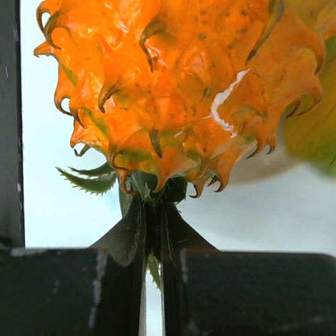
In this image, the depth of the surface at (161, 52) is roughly 0.079 m.
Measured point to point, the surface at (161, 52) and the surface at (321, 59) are 0.057 m apart.
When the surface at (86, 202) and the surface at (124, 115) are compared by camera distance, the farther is the surface at (86, 202).
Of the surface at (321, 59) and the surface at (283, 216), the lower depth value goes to the surface at (321, 59).
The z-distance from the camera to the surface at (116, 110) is 0.089 m.
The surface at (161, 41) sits 0.078 m from the camera.
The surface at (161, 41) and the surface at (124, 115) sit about 0.025 m from each other.
